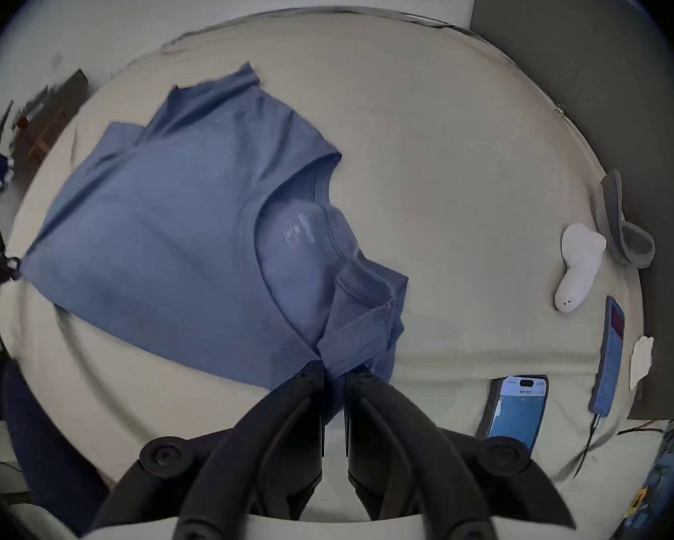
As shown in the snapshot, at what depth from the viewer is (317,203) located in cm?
18.4

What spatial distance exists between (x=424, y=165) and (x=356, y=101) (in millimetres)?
132

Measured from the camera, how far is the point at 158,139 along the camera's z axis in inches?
8.39

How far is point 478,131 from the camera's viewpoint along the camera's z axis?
233mm

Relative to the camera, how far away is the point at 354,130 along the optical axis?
22.2 centimetres

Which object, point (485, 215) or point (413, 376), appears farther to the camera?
point (485, 215)

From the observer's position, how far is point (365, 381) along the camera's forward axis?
8.6 centimetres

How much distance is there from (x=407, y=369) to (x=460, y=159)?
0.22 m

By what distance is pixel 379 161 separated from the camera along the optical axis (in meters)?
0.21

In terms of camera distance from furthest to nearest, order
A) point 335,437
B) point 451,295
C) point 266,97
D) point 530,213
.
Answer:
point 266,97, point 530,213, point 451,295, point 335,437

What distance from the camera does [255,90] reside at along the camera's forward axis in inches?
9.48

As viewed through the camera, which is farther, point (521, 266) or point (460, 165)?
point (460, 165)

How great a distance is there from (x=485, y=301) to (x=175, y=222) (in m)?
0.29

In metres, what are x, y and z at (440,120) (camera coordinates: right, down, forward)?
(0.135, -0.193, 0.235)

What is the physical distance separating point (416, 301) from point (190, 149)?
28.9 centimetres

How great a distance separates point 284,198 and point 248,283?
77mm

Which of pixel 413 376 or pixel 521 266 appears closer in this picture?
pixel 413 376

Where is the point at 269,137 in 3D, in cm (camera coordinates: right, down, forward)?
(-7.0, -13.9, 20.6)

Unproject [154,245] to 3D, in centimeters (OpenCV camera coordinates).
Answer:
(-17.8, -2.4, 17.5)

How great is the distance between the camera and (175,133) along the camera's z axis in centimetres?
21.8

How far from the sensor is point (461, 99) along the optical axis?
0.26 meters

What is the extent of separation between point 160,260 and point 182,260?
0.03 meters

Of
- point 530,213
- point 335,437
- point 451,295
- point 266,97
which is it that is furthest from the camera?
point 266,97
